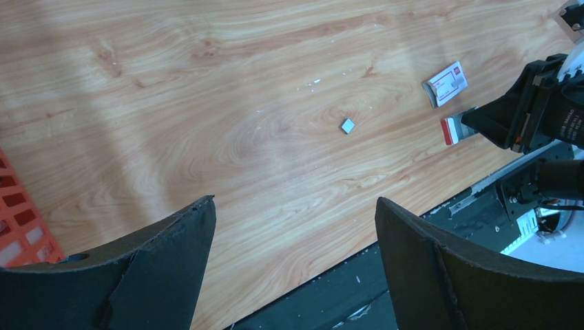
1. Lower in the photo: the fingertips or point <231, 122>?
The fingertips
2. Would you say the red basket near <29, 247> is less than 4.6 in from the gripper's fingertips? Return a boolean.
False
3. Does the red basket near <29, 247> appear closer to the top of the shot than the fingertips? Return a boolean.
False
